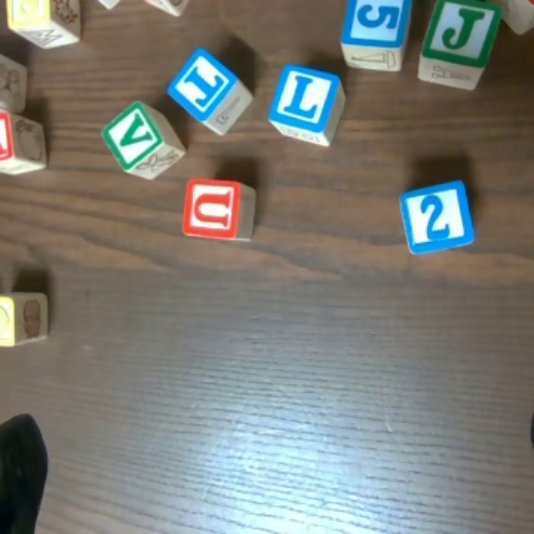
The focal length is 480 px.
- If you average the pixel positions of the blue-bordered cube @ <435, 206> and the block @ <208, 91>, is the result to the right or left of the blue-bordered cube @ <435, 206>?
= left
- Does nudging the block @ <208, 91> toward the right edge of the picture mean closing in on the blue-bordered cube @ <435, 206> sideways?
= yes
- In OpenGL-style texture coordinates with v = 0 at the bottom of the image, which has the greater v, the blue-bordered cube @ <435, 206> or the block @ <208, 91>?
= the block
